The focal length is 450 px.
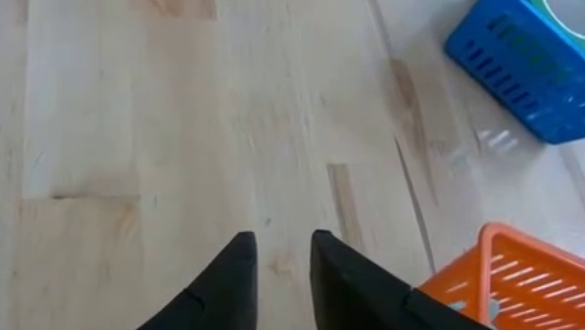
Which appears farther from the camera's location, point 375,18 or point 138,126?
point 375,18

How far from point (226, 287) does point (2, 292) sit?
0.380 feet

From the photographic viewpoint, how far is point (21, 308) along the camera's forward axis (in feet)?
0.475

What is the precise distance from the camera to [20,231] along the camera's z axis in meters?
0.154

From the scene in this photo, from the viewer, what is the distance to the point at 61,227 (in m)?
0.160

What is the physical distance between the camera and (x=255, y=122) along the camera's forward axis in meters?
0.213

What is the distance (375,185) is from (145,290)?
4.72 inches

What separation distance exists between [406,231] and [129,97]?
0.143 metres

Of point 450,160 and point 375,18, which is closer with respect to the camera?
point 450,160

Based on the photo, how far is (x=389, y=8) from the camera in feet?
0.929

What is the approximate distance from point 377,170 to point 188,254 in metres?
0.104

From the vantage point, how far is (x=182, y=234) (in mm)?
178

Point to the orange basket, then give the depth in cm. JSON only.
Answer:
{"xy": [563, 305], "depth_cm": 19.5}

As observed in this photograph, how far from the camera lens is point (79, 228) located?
0.534 ft

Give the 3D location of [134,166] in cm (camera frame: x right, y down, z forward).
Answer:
(-6.5, 0.1, 18.1)

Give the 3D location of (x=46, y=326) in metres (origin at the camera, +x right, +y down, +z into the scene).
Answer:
(-0.085, 0.056, 0.146)

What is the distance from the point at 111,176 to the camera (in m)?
0.176

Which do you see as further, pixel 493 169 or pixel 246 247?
pixel 493 169
